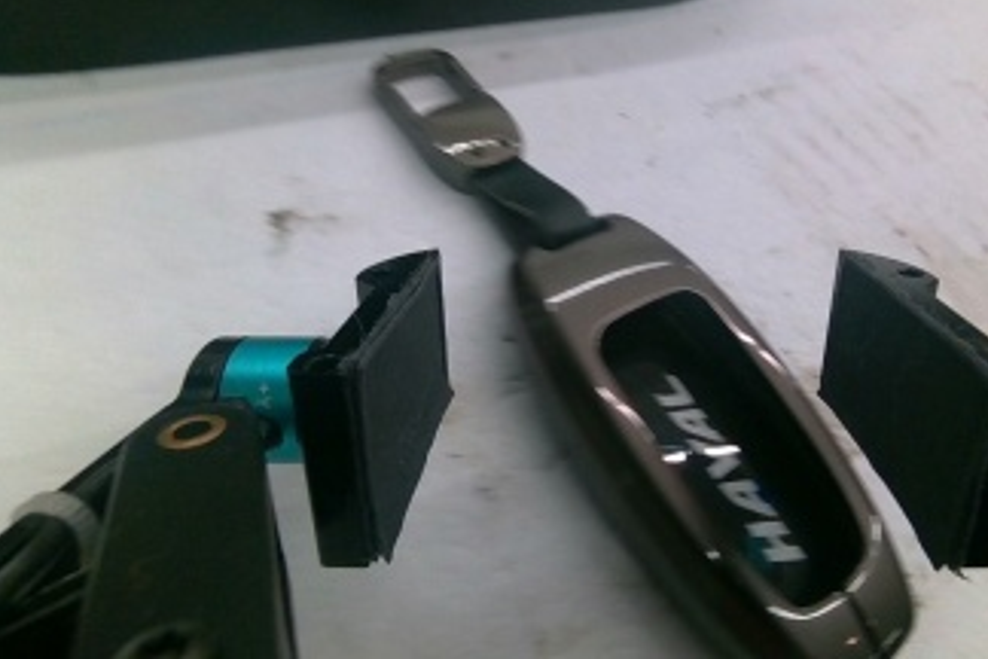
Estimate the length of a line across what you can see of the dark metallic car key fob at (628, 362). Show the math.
Actual span: about 3.3 cm
Edge pixels: (563, 404), (726, 302)
Span in pixels = sqrt((726 - 563)^2 + (404 - 302)^2) = 192 px
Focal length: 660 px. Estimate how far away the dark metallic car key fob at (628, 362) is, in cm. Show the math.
Distance = focal length * actual span / span in pixels = 660 * 3.3 / 192 = 11.3 cm
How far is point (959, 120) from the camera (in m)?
0.21
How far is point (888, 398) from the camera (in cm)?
8.9
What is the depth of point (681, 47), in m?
0.20
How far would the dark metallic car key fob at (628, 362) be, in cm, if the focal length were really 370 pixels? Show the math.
Distance = focal length * actual span / span in pixels = 370 * 3.3 / 192 = 6.4 cm
